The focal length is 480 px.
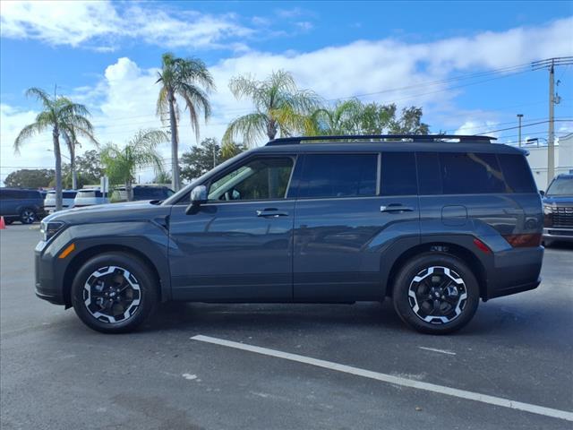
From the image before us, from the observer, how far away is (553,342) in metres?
4.66

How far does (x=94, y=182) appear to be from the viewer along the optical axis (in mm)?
76812

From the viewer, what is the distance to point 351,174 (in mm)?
4914

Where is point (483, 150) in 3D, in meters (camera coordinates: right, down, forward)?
(2.05, -0.67, 4.99)

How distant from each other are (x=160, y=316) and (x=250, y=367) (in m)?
1.95

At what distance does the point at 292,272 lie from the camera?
4.77 m

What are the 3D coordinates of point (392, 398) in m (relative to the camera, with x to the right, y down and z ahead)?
(0.77, 1.32, 3.47)

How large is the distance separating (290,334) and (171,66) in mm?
17278

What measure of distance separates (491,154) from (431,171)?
2.20 ft

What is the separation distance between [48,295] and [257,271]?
2.13 metres

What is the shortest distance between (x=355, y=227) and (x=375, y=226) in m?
0.20

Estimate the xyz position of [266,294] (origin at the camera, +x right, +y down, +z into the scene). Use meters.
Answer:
(-0.20, 0.80, 4.82)

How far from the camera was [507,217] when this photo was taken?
15.8 ft

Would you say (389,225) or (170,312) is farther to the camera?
(170,312)

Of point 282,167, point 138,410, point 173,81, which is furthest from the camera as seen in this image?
point 173,81

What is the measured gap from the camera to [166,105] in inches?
802

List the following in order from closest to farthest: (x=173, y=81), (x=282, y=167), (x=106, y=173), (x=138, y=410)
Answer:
(x=138, y=410), (x=282, y=167), (x=173, y=81), (x=106, y=173)

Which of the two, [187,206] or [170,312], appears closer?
[187,206]

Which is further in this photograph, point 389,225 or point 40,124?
point 40,124

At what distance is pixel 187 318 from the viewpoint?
5.54m

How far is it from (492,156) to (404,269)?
4.94 feet

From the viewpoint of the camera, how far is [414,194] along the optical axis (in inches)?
191

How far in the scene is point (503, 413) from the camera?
323cm
